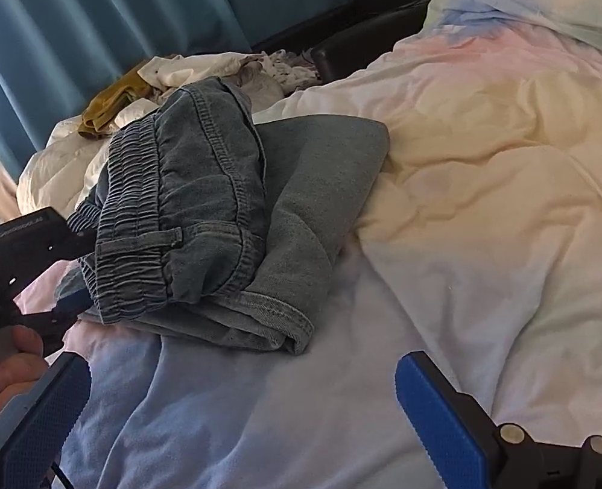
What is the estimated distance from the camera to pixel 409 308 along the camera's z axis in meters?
0.227

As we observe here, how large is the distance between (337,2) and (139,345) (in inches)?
66.36

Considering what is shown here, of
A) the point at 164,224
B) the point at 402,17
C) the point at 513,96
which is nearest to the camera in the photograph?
the point at 164,224

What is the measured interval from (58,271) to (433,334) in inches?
17.25

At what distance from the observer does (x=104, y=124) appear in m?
0.887

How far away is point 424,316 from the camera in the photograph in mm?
221

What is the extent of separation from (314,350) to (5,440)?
19.4cm

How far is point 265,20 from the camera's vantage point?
1.328 m

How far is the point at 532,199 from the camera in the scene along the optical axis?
249 millimetres

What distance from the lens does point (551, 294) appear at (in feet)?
0.648

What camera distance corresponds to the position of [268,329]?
22.4 cm

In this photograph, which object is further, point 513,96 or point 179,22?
point 179,22

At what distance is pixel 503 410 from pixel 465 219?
0.152 metres

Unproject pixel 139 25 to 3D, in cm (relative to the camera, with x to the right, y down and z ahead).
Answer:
(-56.7, -83.0, 110.6)

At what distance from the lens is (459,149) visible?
319mm

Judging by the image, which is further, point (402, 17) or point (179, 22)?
point (179, 22)

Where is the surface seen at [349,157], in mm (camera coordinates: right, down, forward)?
(44, -75, 317)

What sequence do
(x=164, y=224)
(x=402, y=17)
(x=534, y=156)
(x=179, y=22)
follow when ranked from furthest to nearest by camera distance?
(x=179, y=22) → (x=402, y=17) → (x=534, y=156) → (x=164, y=224)

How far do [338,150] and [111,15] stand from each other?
1.273 metres

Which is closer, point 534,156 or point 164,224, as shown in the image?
point 164,224

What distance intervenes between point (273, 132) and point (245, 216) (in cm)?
12.0

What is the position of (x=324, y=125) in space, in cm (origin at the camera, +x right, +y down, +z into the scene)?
(2.6, -11.9, 35.8)

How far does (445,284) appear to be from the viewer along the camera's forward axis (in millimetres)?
235
